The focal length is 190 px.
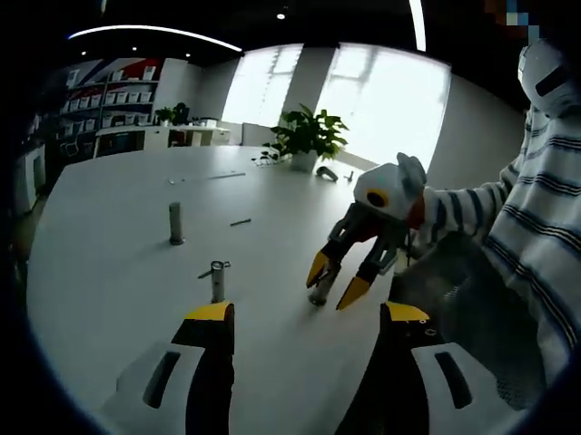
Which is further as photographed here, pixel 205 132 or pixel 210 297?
pixel 205 132

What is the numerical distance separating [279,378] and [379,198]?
8.56 inches

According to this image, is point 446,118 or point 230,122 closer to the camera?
point 446,118

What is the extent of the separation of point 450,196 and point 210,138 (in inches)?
131.30

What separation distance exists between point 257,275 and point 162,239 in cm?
17.3

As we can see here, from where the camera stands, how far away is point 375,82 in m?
2.020

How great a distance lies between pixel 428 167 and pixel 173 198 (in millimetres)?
2563

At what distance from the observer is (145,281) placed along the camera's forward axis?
176 millimetres

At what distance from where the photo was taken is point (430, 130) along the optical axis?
73.81 inches

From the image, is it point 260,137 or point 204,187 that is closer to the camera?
point 204,187

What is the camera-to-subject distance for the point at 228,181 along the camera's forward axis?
0.566m

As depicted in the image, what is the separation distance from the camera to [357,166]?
8.144ft

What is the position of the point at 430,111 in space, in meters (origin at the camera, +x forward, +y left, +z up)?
(1.787, -1.637, 1.444)

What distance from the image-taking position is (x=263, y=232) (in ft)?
1.208

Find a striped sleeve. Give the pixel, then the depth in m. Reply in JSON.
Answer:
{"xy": [468, 208], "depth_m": 0.233}

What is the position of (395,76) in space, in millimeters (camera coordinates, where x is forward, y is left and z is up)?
(1851, -1244, 1995)

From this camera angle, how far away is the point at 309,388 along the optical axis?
13.6cm

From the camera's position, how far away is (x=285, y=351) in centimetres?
17.1
